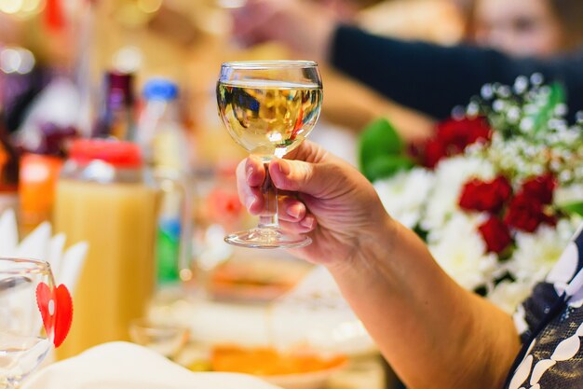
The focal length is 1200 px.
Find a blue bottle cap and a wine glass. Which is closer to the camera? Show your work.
Blue bottle cap: at (160, 90), depth ≈ 169.1 cm
Wine glass: at (269, 128), depth ≈ 91.5 cm
Comparison: 91.5 < 169.1
Answer: wine glass
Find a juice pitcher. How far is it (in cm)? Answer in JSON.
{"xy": [112, 236], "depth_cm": 127.3}
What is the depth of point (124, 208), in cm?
127.8
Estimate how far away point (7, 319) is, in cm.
85.6
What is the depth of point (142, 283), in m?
1.298
